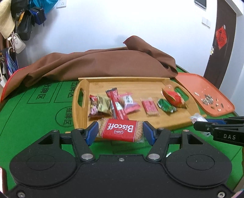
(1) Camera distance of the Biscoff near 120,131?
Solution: 14.4 cm
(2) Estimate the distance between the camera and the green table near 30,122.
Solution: 23.0 cm
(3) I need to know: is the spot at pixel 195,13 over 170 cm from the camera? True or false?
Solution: False
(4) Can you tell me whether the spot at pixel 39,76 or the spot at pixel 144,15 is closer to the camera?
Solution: The spot at pixel 39,76
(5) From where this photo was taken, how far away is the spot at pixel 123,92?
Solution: 37.1 cm
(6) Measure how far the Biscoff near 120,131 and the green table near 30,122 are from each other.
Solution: 26.0 cm
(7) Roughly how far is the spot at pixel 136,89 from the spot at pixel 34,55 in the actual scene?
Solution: 99.0 cm
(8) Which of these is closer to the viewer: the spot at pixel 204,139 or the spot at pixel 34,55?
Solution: The spot at pixel 204,139
